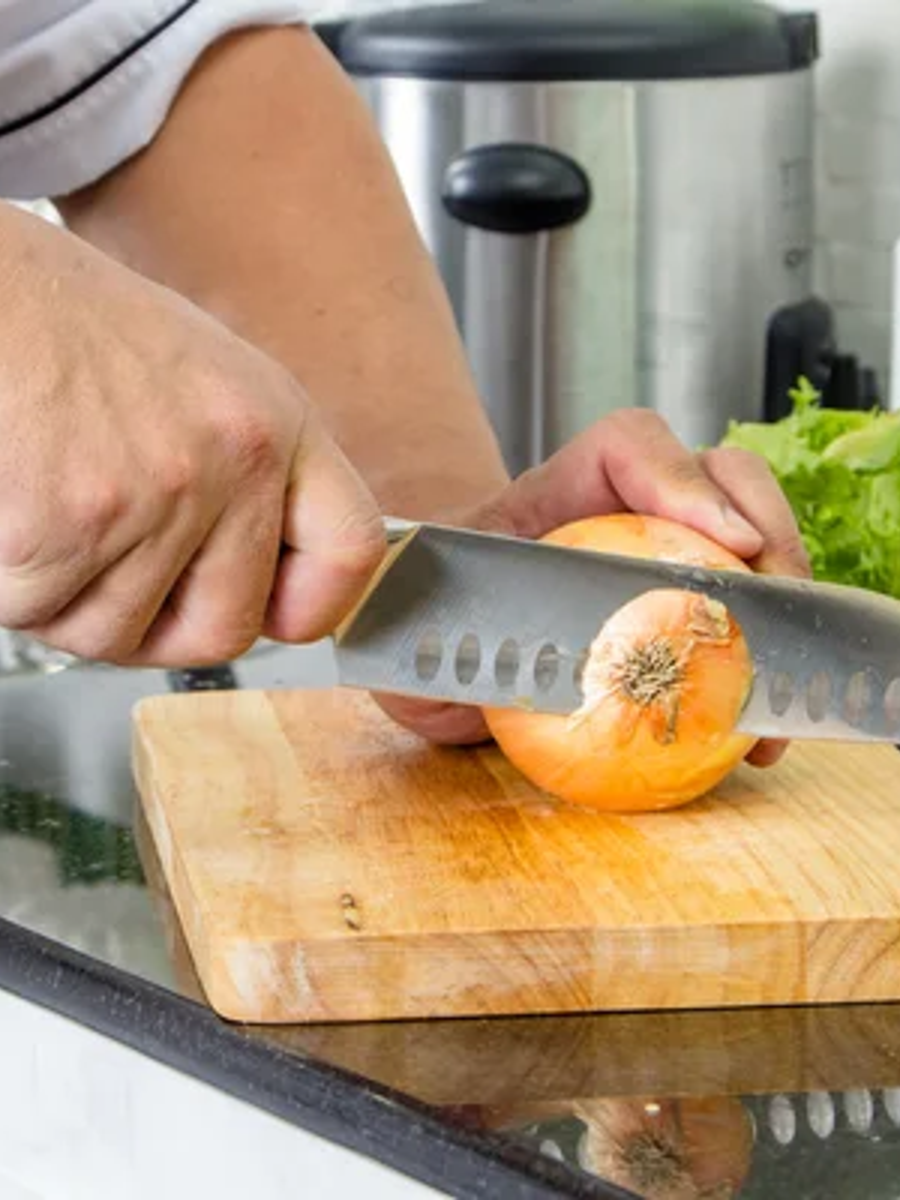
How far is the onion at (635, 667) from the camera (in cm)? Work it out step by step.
Endpoints: (618, 514), (618, 812)
Actual span ~ 7.2 cm
Span in pixels = 812 - 514 = 298 px
Focal length ~ 4040 px
Distance from the camera = focal length * actual span / span in pixels = 4040 * 7.2 / 298 = 97.6 cm
